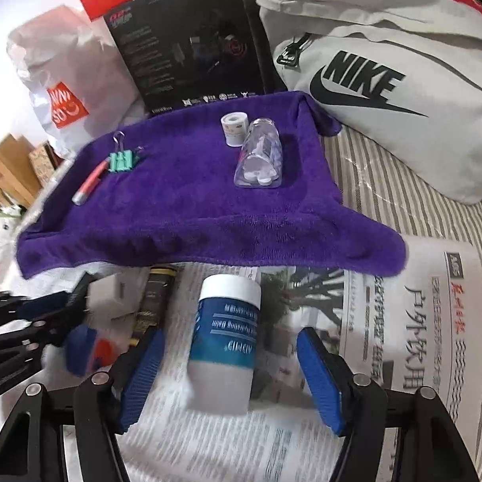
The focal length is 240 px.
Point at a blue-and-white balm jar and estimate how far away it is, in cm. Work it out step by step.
Location: (221, 362)
Edge pixels: (192, 339), (255, 349)
Apparent span = √((255 − 192)² + (349 − 339)²) = 64 px
Actual span ≈ 3.2 cm
Distance from the camera = focal length × actual span / apparent span = 240 × 3.2 / 64 = 12.0 cm
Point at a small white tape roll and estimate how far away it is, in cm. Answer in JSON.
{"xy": [235, 124], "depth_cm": 21.9}
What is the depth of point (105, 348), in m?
0.152
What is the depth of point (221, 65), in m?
0.258
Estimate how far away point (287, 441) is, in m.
0.107
